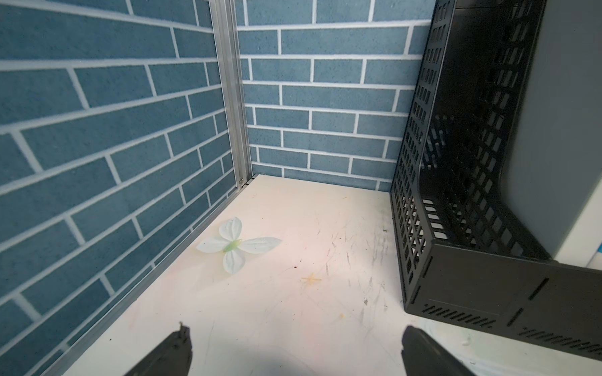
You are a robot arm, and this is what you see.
Question: does the point at (220, 167) sit further than 0.28 m away from the lens
(Y/N)
Answer: Y

Question: Would you say the point at (46, 179) is behind the point at (397, 51), depth-wise, from the camera's view? (Y/N)
Answer: N

Question: What's the distance to the point at (447, 261) from the camera position in meters? Reply in plain English.
Answer: The camera is 0.193 m from the point at (447, 261).

Question: Which one is less deep in the scene, the point at (469, 152) or the point at (256, 285)? Reply in plain English.
Answer: It looks like the point at (256, 285) is nearer.

Question: What is the distance between the camera and the point at (471, 60) in meters? Reply in plain English.
Answer: Roughly 0.347 m.

